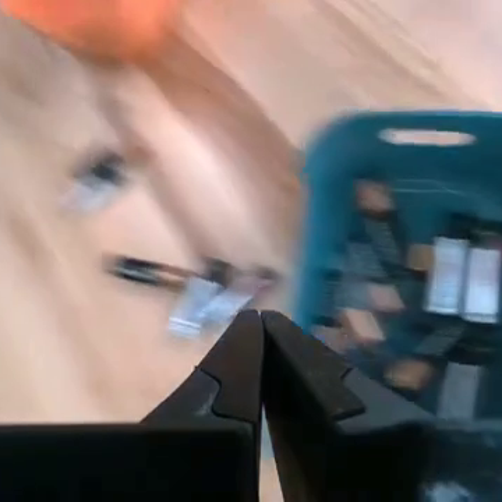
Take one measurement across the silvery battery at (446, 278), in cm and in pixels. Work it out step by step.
True size ≈ 3.7 cm
Opposite edges: (441, 312), (452, 239)
Size in the image = √((452 - 441)² + (312 - 239)²) = 74 px
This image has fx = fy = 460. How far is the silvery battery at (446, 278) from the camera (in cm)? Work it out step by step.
Depth = focal length × true size / size in the image = 460 × 3.7 / 74 = 23.0 cm
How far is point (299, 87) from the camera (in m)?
0.265
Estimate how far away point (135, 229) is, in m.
0.288
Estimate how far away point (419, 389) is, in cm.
21.9
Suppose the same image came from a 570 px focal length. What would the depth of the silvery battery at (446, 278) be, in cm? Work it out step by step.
Depth = focal length × true size / size in the image = 570 × 3.7 / 74 = 28.5 cm
